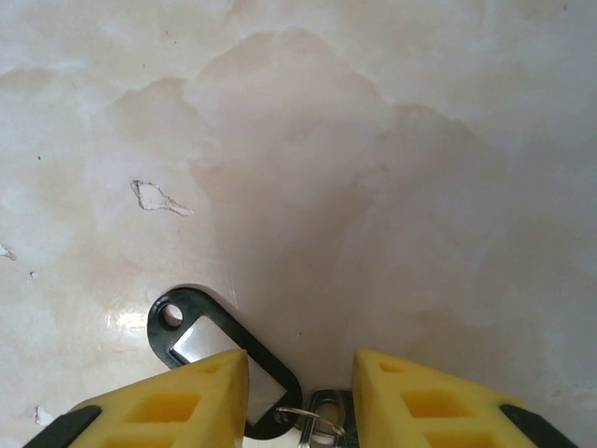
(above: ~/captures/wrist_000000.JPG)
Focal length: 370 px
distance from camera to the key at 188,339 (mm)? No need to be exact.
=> 99
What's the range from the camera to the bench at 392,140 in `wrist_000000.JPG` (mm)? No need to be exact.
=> 85
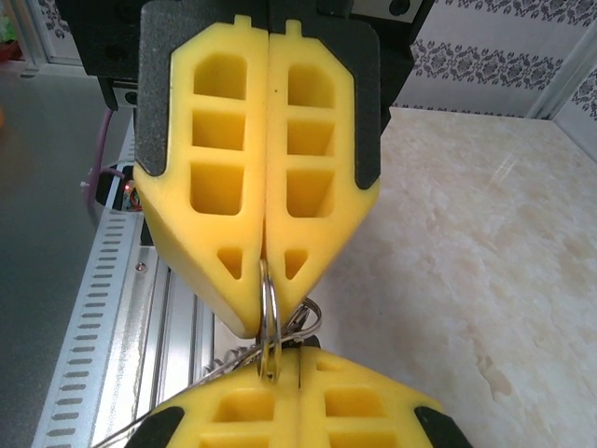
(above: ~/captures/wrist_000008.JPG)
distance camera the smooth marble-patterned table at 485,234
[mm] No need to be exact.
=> 506
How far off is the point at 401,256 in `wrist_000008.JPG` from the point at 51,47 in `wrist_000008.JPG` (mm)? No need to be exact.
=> 657
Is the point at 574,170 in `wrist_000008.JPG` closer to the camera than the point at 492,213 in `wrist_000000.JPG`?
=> No
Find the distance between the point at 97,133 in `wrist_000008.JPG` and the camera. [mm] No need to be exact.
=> 511
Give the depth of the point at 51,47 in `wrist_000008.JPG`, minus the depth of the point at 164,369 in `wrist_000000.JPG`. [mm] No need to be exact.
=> 506
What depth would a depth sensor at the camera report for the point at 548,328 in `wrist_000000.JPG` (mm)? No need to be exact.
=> 86
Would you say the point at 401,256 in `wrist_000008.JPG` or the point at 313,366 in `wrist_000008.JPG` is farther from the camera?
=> point at 401,256 in `wrist_000008.JPG`
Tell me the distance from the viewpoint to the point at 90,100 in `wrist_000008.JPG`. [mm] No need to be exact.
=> 561
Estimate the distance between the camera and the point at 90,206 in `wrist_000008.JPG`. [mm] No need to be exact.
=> 425
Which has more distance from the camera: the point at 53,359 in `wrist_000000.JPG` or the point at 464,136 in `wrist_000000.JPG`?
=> point at 53,359 in `wrist_000000.JPG`
